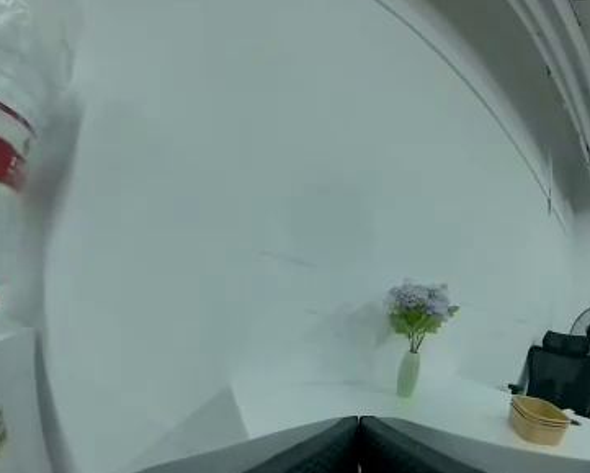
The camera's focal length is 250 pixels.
Question: How much distance lies between pixel x=273, y=247 and pixel x=554, y=185, point to point (mm)? Tell me briefly.
Answer: Measured in 3D, the distance from pixel x=273, y=247 to pixel x=554, y=185 is 2756 millimeters.

Question: So how far is pixel x=563, y=439 from pixel x=360, y=272 (mm)? Tell me briefly.
Answer: Straight-line distance, pixel x=563, y=439 to pixel x=360, y=272: 693 millimeters.

Question: Which has the larger depth value, pixel x=499, y=398 or pixel x=563, y=439? Tell me briefly.
Answer: Given pixel x=499, y=398 and pixel x=563, y=439, the farther one from the lens is pixel x=499, y=398.

Question: Tell me which of pixel x=273, y=247 and pixel x=518, y=387 sits nearer to the lens. Tell me briefly.
Answer: Of pixel x=518, y=387 and pixel x=273, y=247, the one nearer the lens is pixel x=273, y=247.

